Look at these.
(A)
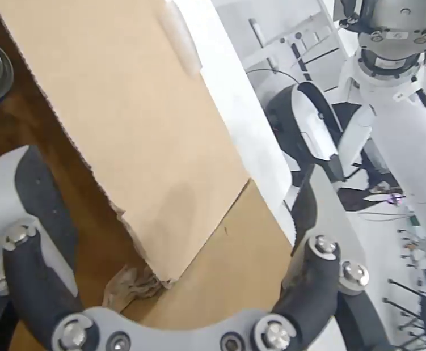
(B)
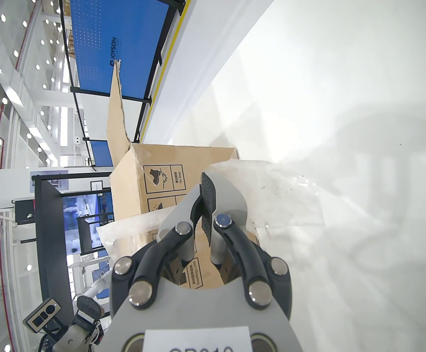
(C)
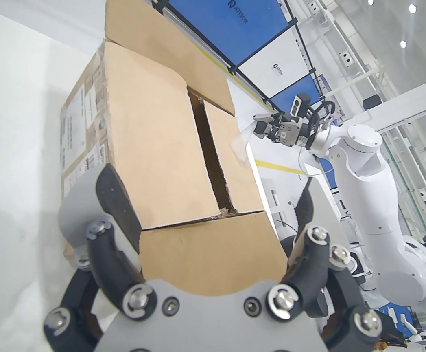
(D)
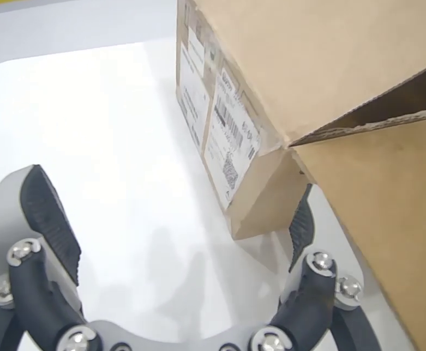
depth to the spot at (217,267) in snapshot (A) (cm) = 16.6
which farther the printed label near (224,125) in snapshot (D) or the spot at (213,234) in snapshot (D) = spot at (213,234) in snapshot (D)
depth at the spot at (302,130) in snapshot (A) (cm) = 174.5
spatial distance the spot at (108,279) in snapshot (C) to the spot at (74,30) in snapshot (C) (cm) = 157.5
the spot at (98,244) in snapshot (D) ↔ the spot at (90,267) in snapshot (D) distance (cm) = 2.3
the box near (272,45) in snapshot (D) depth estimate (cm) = 17.9
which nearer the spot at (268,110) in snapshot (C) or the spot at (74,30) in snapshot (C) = spot at (74,30) in snapshot (C)
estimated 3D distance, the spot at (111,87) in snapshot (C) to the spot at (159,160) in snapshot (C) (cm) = 9.6
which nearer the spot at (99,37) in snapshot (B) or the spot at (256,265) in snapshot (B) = spot at (256,265) in snapshot (B)
